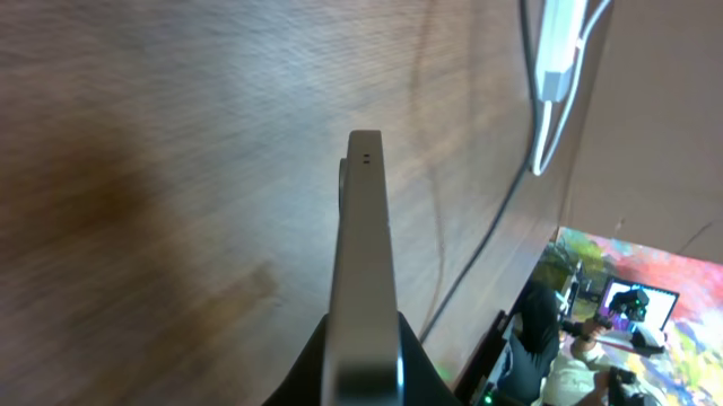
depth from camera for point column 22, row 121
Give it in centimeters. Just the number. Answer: 7.3
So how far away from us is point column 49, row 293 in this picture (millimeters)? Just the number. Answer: 84
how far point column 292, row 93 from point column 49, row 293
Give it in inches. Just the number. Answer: 3.4
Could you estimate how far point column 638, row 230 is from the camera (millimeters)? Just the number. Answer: 750
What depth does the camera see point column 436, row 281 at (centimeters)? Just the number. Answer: 28.9
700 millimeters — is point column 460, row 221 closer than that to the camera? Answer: yes
